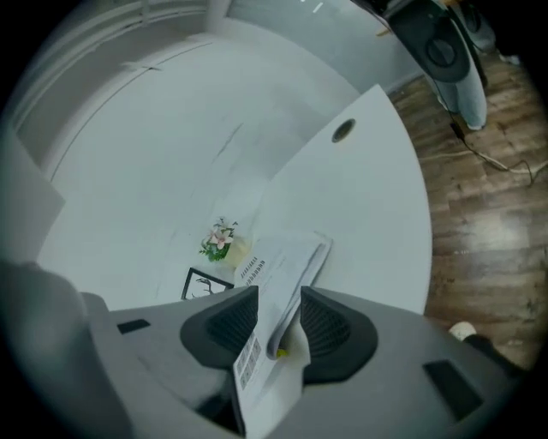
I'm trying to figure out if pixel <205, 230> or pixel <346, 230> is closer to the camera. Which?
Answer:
pixel <346, 230>
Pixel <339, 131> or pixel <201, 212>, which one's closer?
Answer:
pixel <339, 131>
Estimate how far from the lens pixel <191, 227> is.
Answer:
~20.1 in
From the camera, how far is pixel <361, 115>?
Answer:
~7.2 in
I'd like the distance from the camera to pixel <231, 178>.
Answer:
~23.9 in
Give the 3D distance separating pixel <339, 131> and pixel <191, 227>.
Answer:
~24.4 in
